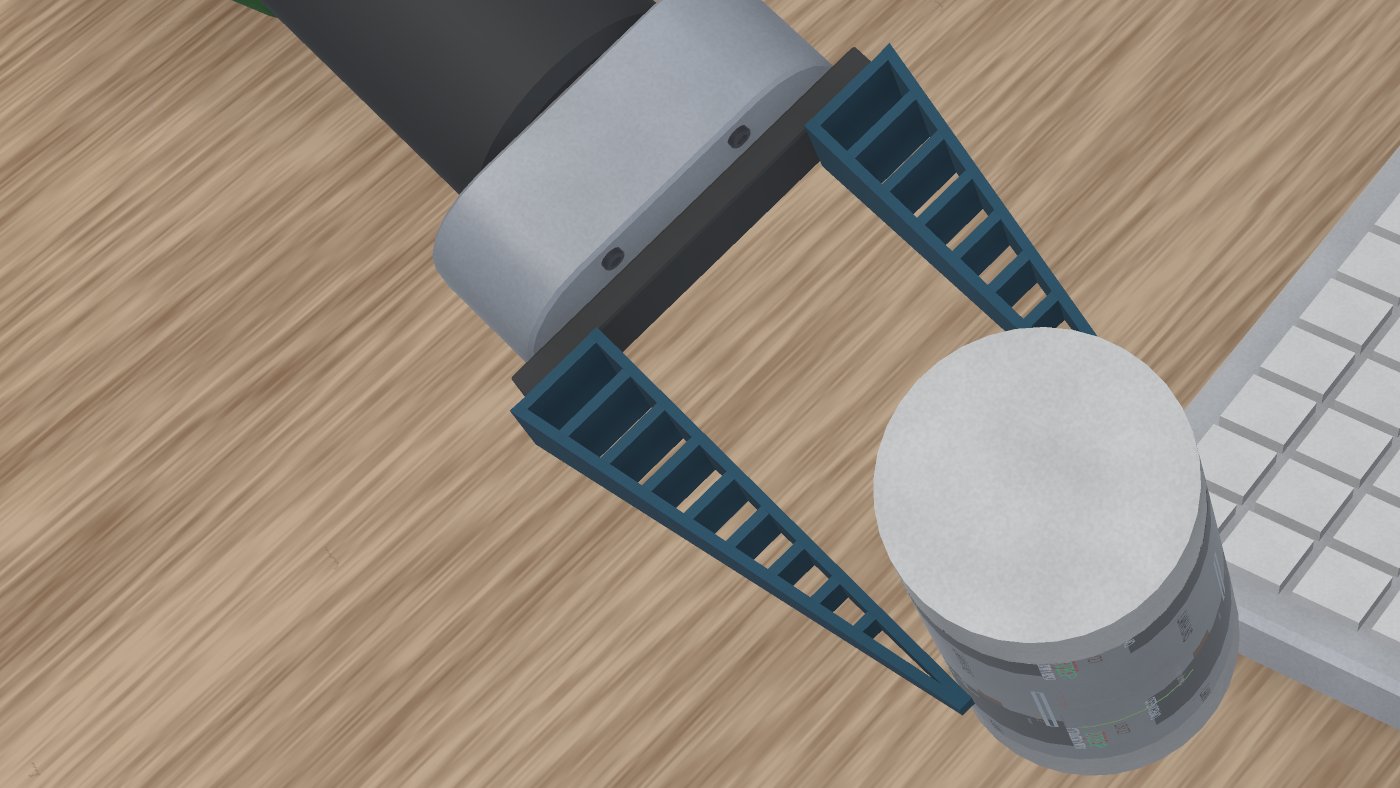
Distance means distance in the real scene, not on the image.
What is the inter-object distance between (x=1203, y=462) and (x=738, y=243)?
13.5 cm

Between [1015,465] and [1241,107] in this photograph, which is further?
[1241,107]

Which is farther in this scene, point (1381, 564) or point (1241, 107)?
point (1241, 107)

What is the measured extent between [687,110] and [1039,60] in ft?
0.844

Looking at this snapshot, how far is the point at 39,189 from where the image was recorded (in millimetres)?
1000

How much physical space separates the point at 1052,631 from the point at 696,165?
0.142m

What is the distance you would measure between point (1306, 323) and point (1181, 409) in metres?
0.250

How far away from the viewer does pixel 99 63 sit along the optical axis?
1.033m

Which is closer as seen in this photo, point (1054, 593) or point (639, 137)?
point (1054, 593)

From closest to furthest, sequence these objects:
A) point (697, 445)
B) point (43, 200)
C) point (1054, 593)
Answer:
point (1054, 593) < point (697, 445) < point (43, 200)

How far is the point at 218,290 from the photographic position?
977 millimetres

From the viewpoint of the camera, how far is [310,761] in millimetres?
876

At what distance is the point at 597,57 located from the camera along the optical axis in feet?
2.645

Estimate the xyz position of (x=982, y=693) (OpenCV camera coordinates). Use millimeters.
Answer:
(51, 55, 757)

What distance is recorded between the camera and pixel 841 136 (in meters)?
0.818

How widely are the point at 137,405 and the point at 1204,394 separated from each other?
0.243 metres

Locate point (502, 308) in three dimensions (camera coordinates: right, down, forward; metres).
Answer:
(-0.038, -0.017, 0.803)

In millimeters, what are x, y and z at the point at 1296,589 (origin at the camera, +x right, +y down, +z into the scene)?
(128, 42, 892)

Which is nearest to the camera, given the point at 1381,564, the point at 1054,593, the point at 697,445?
the point at 1054,593

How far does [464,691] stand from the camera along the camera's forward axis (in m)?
0.891

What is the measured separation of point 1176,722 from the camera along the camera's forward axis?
0.780 m

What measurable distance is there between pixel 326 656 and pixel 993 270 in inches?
7.65

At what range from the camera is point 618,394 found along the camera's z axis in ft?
2.627
